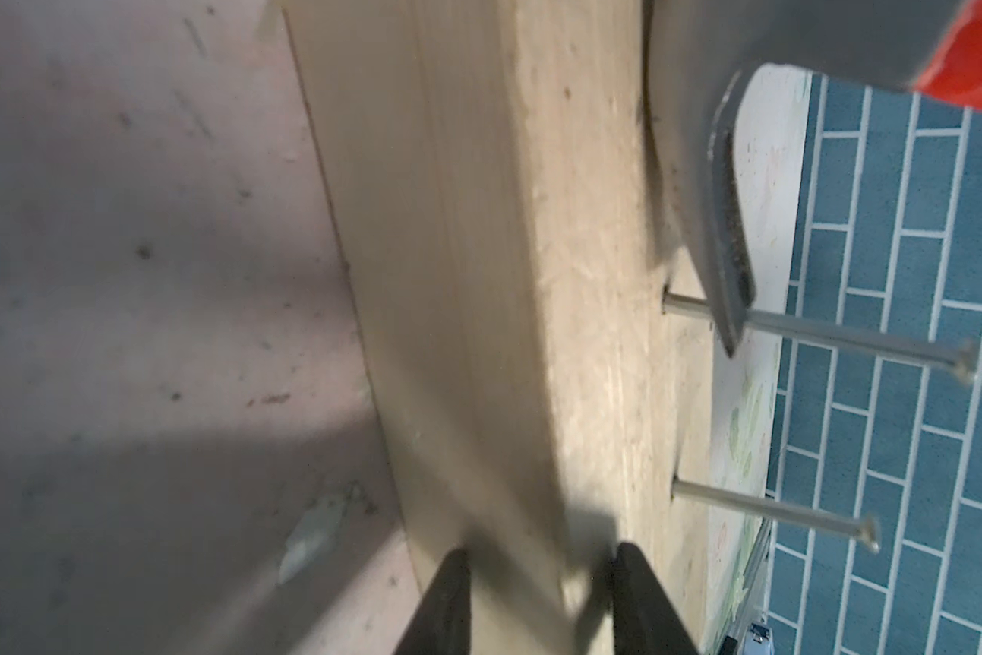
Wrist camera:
Starting from the current fingertip position, how should the arm move in the gripper frame to reach the wooden block at (x=478, y=276)?
A: left 8 mm, up 56 mm, back 4 mm
B: left 8 mm, down 56 mm, back 4 mm
-> A
